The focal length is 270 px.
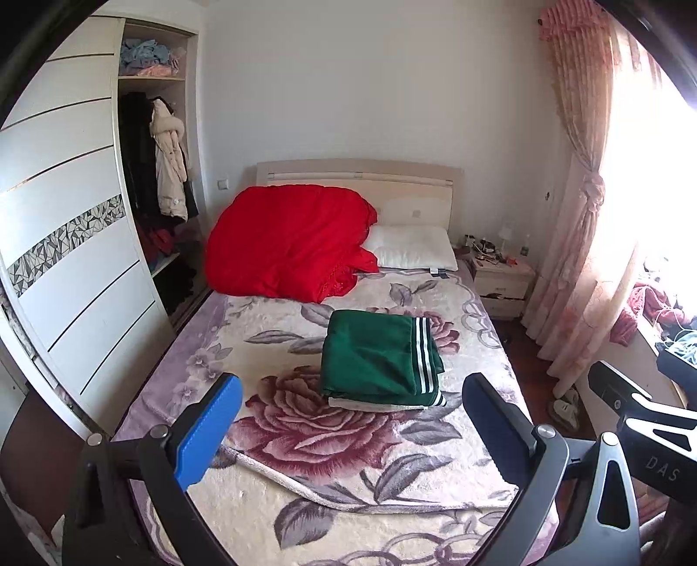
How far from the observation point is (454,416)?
2.139ft

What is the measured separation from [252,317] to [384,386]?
0.659 m

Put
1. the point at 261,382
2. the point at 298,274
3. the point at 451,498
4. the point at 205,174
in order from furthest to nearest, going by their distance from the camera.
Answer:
the point at 205,174, the point at 298,274, the point at 261,382, the point at 451,498

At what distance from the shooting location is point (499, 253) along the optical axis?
61.50 inches

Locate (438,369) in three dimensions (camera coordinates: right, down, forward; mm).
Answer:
(212, 179, 617)

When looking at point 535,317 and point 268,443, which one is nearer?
point 268,443

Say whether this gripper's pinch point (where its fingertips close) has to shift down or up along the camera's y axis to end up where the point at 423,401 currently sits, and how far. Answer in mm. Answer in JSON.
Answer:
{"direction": "down", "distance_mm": 218}

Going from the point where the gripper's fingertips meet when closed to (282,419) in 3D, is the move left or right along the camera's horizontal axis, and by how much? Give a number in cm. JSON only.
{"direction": "left", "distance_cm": 18.5}

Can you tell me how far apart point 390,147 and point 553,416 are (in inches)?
70.44

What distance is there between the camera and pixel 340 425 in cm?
63.9

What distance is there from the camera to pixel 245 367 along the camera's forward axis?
81.3 centimetres

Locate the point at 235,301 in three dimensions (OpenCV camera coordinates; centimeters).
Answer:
(-51.7, 2.3, 112.0)

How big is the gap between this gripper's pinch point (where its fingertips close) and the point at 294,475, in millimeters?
555

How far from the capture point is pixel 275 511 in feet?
1.416

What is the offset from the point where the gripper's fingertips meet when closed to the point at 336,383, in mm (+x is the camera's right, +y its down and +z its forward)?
(-33, 166, 466)

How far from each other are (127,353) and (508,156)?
8.368 feet

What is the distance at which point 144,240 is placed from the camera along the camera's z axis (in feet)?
4.193

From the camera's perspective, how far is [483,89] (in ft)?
3.679

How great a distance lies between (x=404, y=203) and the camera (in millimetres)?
1523

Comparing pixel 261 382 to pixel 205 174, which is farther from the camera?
pixel 205 174

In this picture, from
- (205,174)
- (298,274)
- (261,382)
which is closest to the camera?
(261,382)

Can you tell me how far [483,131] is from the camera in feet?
4.205

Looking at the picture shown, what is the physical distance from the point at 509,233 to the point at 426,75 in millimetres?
1154

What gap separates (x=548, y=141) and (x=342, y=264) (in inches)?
64.57

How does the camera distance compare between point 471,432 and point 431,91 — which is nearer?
point 471,432

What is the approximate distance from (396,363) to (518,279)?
4.245 feet

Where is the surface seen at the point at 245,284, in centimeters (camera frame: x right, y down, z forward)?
(-47.3, -5.5, 112.9)
